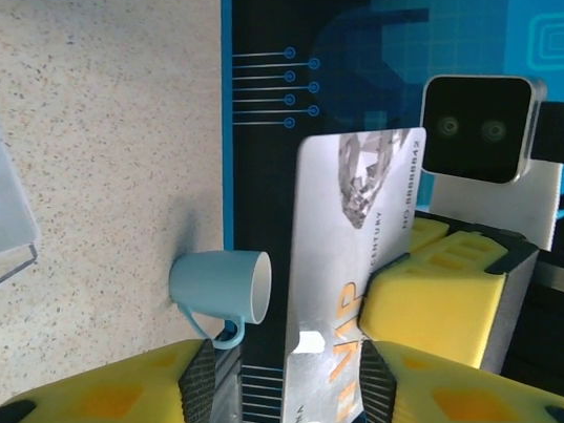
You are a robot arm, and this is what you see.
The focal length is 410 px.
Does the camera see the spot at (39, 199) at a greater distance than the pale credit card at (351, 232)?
yes
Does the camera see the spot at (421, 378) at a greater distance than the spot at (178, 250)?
no
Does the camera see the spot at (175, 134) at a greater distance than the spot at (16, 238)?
yes
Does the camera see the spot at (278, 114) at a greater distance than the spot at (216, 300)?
yes
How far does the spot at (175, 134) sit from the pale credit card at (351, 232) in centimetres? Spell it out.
forty-two centimetres
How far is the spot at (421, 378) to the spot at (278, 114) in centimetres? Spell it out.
sixty-three centimetres
